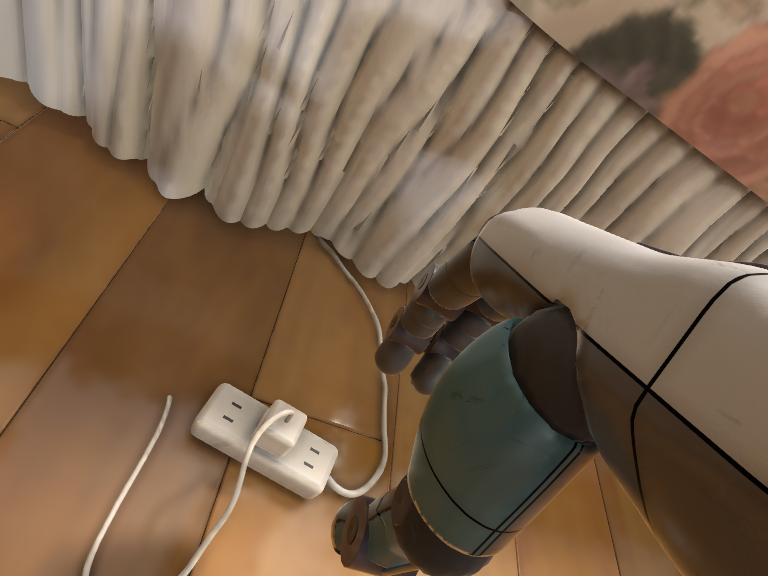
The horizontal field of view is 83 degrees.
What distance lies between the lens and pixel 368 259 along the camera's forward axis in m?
0.488

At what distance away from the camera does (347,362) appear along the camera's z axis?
17.26 inches

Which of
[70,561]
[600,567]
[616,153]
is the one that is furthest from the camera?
[600,567]

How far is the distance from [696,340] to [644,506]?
2.9cm

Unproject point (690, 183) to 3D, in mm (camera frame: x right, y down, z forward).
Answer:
(288, -98, 410)

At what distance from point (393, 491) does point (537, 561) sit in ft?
1.221

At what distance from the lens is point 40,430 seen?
0.287 meters

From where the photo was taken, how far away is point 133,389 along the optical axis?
0.329 meters

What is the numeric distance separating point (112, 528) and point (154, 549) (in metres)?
0.030

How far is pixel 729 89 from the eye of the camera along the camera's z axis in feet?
1.136

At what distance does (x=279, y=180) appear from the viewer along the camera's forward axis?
0.413 meters

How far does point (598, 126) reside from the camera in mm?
383

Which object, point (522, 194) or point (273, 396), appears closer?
point (273, 396)

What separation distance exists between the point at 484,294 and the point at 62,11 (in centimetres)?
43.1

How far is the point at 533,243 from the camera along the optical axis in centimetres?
11.7

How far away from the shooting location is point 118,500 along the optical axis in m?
0.284

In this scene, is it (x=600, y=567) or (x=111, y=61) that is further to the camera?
(x=600, y=567)

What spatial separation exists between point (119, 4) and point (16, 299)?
0.784ft

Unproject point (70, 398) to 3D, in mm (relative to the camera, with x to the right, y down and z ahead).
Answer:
(-220, 77, 306)

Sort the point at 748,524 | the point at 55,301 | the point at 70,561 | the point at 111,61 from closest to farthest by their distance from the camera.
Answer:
1. the point at 748,524
2. the point at 70,561
3. the point at 55,301
4. the point at 111,61

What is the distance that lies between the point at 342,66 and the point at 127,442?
0.323 m

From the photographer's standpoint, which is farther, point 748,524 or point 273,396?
point 273,396

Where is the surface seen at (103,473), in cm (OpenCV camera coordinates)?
(-18.7, 12.4, 29.1)
